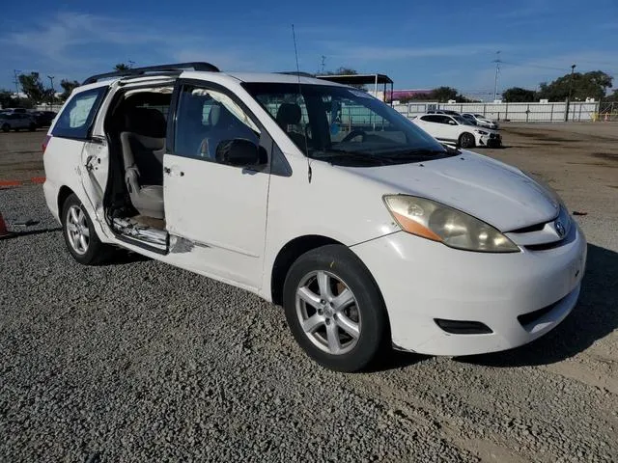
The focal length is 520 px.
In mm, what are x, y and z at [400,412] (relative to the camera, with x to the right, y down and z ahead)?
(475, 942, 2707)

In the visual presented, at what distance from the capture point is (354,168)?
310cm

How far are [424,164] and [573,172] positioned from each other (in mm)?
12183

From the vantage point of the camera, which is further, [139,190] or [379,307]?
[139,190]

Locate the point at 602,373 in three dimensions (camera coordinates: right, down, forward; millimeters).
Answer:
(1720, 836, 3055)

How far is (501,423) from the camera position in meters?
2.60

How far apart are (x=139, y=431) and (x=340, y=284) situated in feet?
4.32

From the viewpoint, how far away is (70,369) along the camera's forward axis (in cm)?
316

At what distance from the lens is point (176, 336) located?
3617 mm

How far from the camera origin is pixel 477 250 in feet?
8.77

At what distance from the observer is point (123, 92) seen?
187 inches

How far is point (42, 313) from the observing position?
404 cm

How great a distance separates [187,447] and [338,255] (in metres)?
1.24

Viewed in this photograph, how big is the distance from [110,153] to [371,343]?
3099mm

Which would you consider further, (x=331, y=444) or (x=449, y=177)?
(x=449, y=177)

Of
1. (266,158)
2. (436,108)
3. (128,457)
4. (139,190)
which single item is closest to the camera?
(128,457)

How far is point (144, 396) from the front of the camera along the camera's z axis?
286 cm

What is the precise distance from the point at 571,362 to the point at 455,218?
4.20 feet

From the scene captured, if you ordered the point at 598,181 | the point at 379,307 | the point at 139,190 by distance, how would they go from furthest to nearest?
the point at 598,181 → the point at 139,190 → the point at 379,307

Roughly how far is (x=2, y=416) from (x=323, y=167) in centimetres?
218

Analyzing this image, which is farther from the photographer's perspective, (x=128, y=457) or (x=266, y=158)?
(x=266, y=158)

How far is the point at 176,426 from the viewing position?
2.60 meters

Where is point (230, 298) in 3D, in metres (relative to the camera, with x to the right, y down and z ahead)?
(-0.64, 0.55, 4.25)
